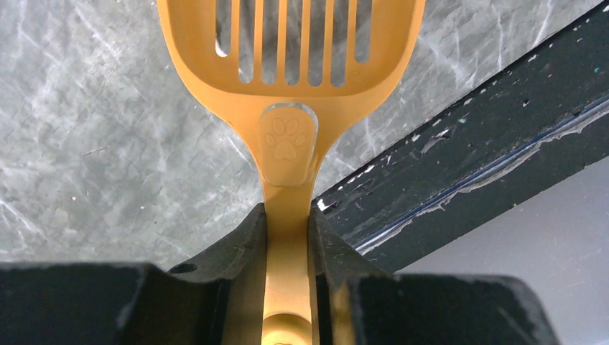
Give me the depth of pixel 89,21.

Maybe 0.153 meters.

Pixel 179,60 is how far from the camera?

I'd estimate 0.117 meters.

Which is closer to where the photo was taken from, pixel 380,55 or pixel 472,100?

Pixel 380,55 is closer.

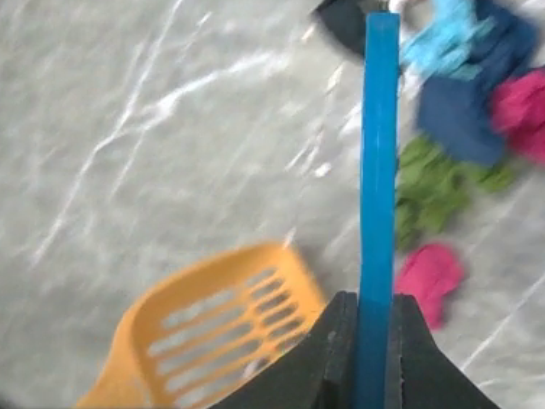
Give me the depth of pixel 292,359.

Maybe 0.100 meters.

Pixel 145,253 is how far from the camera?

I'd estimate 0.454 meters.

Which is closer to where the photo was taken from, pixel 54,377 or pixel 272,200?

Pixel 272,200 is closer.

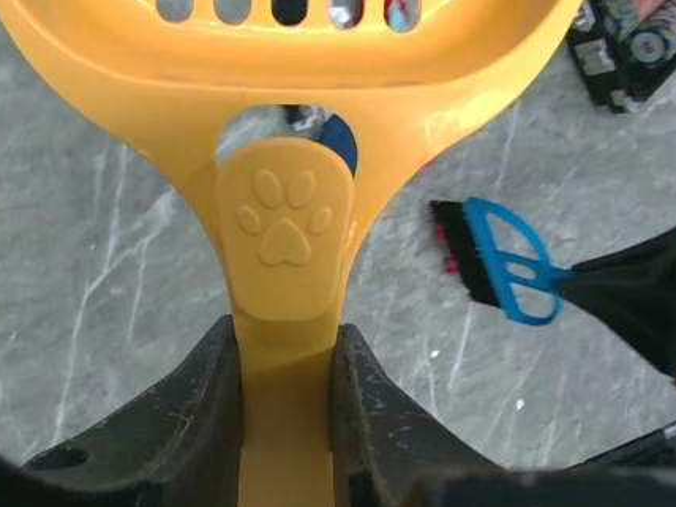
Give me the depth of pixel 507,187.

Maybe 0.551 meters.

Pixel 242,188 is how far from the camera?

I'd estimate 0.114 meters.

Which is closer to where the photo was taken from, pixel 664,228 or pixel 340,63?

Pixel 340,63 is closer.

